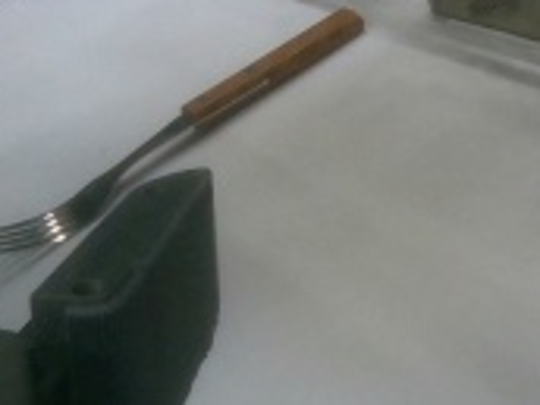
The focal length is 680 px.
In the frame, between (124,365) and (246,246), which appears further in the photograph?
(246,246)

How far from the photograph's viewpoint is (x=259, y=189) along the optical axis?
28.1 cm

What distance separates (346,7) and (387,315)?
0.639 feet

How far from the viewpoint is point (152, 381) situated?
78 millimetres

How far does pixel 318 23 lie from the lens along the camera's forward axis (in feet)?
1.093

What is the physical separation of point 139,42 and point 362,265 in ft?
0.757

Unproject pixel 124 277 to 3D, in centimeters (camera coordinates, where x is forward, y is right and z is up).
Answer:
(7.4, -1.5, -0.8)

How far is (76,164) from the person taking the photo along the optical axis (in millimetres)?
341

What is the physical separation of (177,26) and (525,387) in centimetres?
29.6

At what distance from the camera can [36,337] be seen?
0.237ft

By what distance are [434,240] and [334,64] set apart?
12.4 centimetres

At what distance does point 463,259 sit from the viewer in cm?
22.1

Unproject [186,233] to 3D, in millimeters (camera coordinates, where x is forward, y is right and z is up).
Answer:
(89, -10, -4)

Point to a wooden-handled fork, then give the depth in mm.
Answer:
(246,83), 320 mm

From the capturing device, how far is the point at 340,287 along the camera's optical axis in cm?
23.2

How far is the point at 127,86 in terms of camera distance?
0.376 m

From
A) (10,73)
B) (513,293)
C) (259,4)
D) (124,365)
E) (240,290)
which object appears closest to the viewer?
(124,365)

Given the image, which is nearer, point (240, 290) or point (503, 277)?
point (503, 277)
